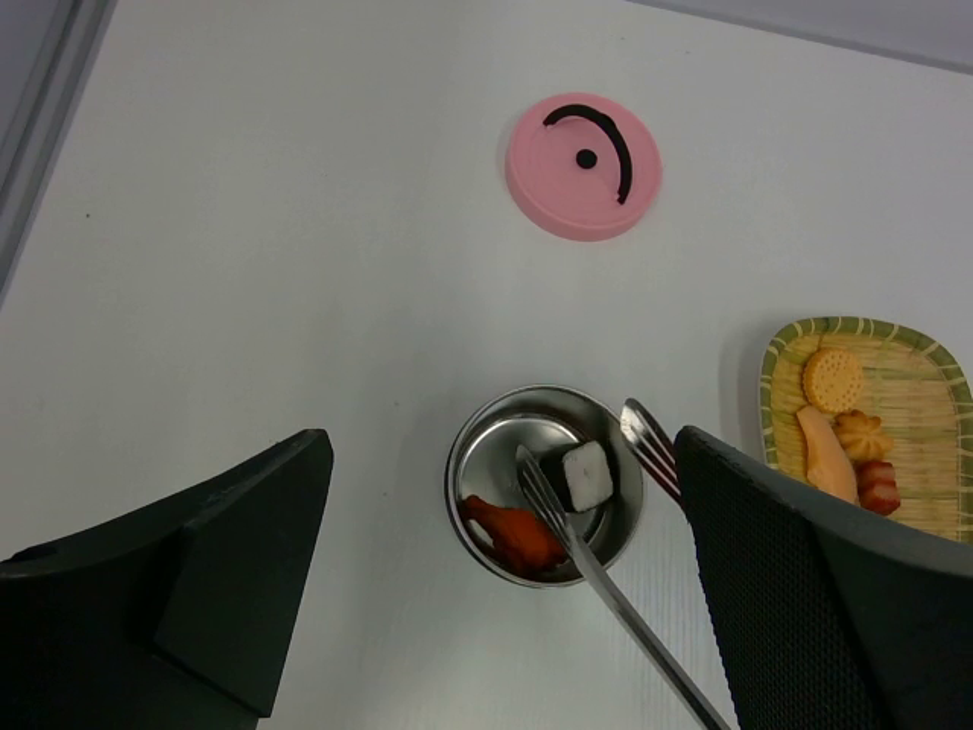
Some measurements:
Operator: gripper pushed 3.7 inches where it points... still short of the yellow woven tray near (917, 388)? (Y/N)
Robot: Y
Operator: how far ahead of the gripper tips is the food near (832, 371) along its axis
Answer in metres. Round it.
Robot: Moving straight along its axis, the tool tip reaches the level of the food near (832, 371) after 0.20 metres.
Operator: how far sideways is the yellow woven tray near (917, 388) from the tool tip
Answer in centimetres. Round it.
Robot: Measured sideways from the fingers, the position of the yellow woven tray near (917, 388) is 32 centimetres to the right.
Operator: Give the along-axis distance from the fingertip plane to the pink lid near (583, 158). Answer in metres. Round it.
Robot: The remaining forward travel before the fingers are even with the pink lid near (583, 158) is 0.34 metres.
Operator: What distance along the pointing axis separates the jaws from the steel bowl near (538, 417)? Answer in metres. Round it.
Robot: Along the tool axis, the steel bowl near (538, 417) sits beyond the tool tip by 0.15 metres.
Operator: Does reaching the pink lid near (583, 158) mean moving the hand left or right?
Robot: The pink lid near (583, 158) is positioned to the gripper's right.
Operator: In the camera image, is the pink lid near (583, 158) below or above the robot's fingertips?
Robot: In the camera image, the pink lid near (583, 158) is above the robot's fingertips.
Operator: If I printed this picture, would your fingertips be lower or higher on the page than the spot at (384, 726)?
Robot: In the picture, the fingertips appear higher than the spot at (384, 726).
